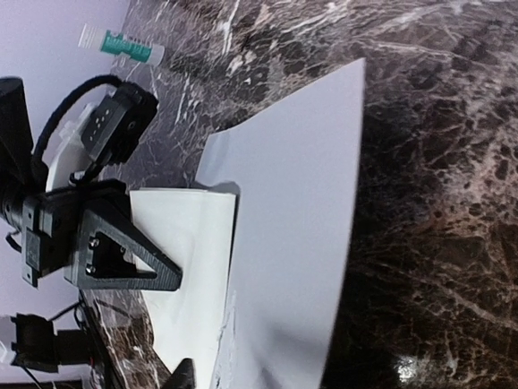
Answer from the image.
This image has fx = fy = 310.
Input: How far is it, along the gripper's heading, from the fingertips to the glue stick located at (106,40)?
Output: In the gripper's forward direction, the gap from the tips to the glue stick located at (106,40) measures 22.7 cm.
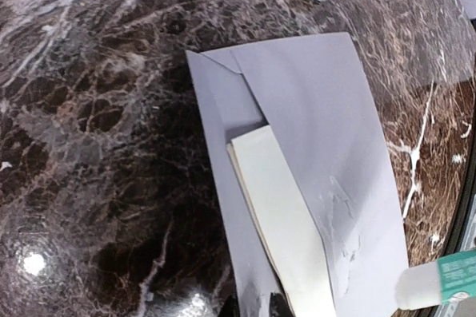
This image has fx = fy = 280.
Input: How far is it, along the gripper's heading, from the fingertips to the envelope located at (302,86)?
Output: In the gripper's forward direction, the gap from the tips to the envelope located at (302,86) measures 8.9 cm.
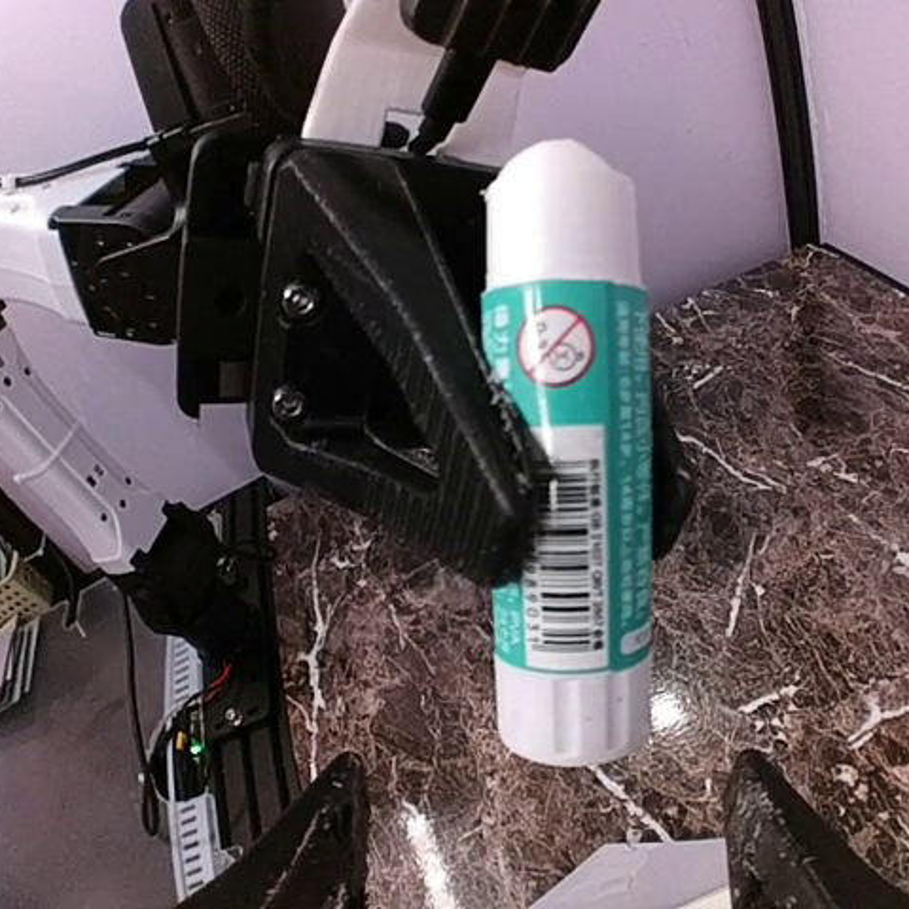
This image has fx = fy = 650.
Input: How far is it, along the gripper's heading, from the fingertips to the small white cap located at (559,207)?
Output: In the gripper's forward direction, the gap from the tips to the small white cap located at (559,207) measures 2.4 cm.
